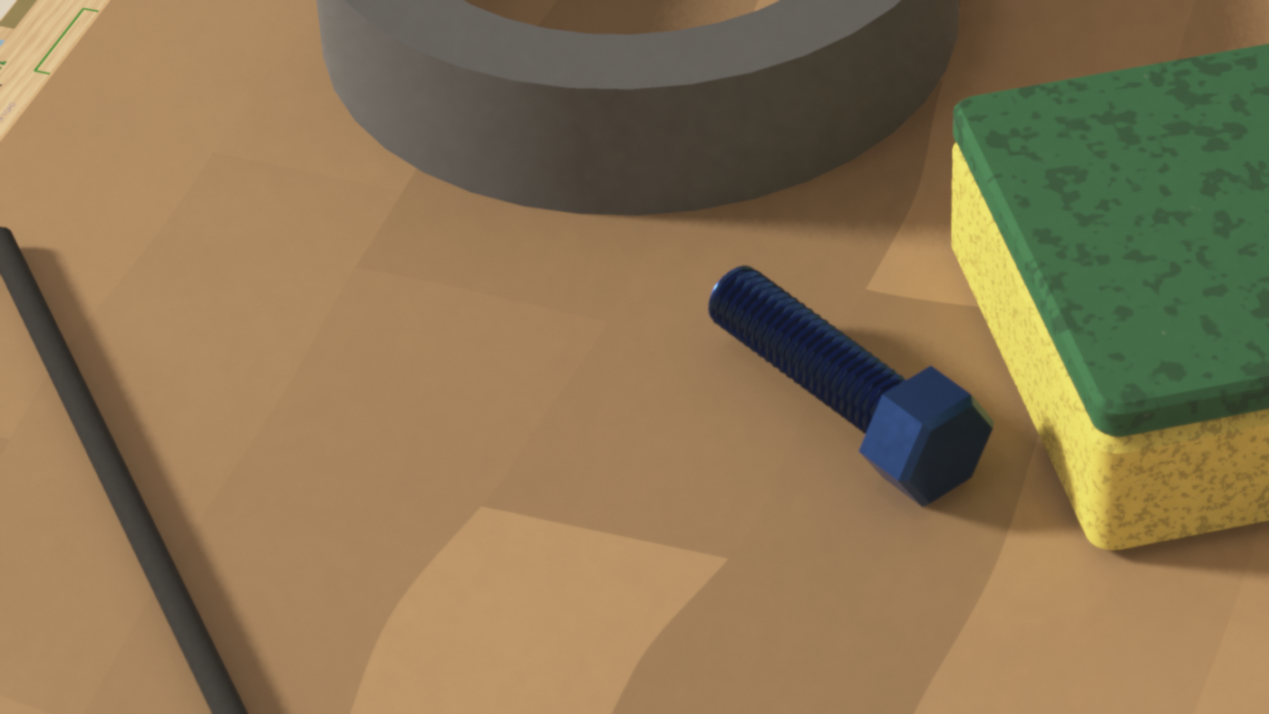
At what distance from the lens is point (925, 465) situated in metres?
0.53

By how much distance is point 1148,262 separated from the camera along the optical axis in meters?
0.53

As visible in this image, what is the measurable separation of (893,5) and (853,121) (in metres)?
0.02

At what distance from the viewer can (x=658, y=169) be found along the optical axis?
0.58 m

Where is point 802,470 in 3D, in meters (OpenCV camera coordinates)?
(0.024, 0.016, 0.540)

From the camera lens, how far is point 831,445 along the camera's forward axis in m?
0.54

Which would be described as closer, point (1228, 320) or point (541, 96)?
point (1228, 320)

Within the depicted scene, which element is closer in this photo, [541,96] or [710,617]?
[710,617]

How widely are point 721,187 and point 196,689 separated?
0.12 metres

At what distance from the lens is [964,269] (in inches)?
22.32

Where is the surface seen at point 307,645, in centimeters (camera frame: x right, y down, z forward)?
(-4.4, 3.9, 51.9)

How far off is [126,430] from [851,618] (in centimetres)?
11.1

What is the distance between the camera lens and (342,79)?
60.5 cm

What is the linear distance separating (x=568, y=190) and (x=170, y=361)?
2.60 inches

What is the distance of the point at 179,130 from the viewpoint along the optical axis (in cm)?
60.6

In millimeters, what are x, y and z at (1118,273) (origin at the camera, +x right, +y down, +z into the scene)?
(66, -11, 527)

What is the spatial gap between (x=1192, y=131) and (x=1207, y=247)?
0.085 feet

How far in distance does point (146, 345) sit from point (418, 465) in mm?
50

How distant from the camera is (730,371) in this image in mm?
557

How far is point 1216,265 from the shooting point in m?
0.53
